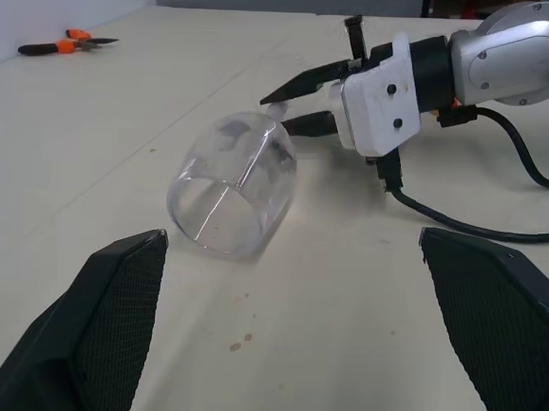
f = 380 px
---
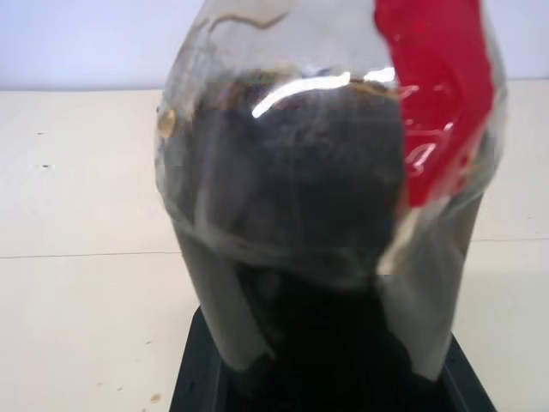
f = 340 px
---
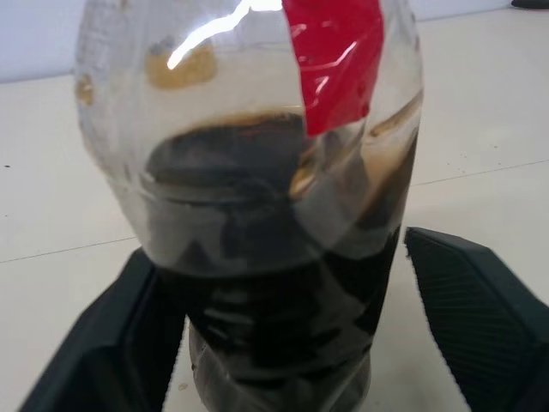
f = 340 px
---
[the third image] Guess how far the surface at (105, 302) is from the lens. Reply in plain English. The surface at (105, 302) sits 2.5 inches from the camera.
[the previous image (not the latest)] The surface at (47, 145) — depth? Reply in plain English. The surface at (47, 145) lies at roughly 12.7 inches from the camera.
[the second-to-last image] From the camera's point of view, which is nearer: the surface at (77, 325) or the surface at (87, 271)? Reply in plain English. Between the surface at (77, 325) and the surface at (87, 271), the lens is nearest to the surface at (77, 325).
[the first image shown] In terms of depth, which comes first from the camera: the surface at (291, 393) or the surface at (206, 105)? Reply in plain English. Of the surface at (291, 393) and the surface at (206, 105), the one in front from the camera's view is the surface at (291, 393).
